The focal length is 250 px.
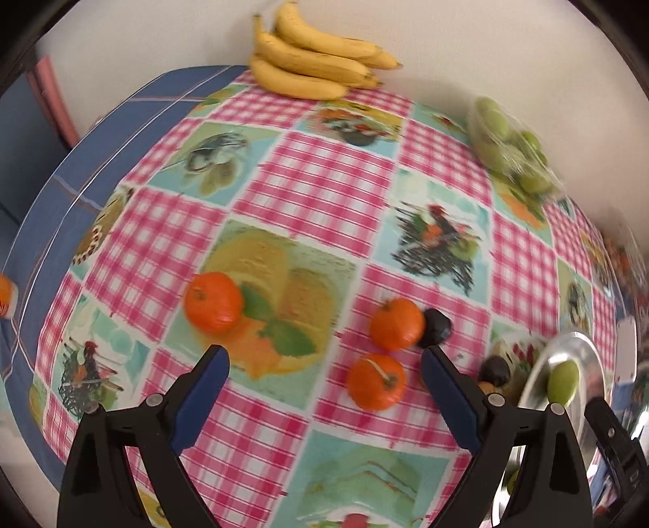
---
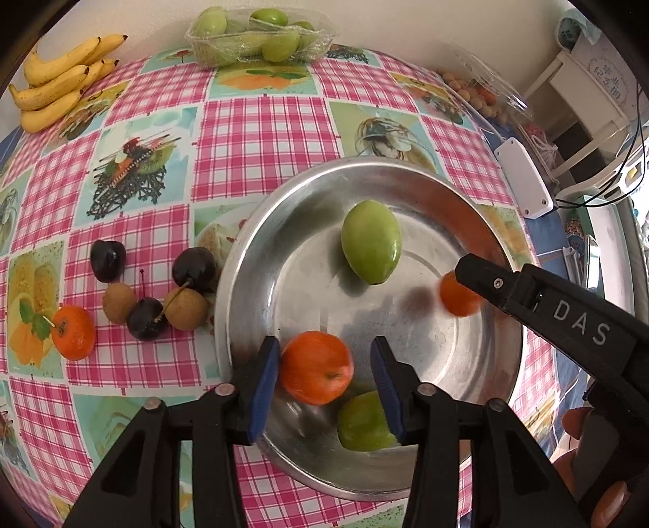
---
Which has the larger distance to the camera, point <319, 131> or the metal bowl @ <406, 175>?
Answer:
point <319, 131>
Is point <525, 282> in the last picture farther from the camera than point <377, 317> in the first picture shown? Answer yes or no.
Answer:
no
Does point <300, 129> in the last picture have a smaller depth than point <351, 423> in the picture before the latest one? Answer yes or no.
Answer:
no
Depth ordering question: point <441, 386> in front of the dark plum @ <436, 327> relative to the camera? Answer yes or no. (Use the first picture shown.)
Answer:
yes
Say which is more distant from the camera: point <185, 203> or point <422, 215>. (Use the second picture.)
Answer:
point <422, 215>
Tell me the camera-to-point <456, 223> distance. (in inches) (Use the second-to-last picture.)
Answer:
8.6 inches
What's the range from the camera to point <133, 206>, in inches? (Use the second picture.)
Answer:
5.7 inches
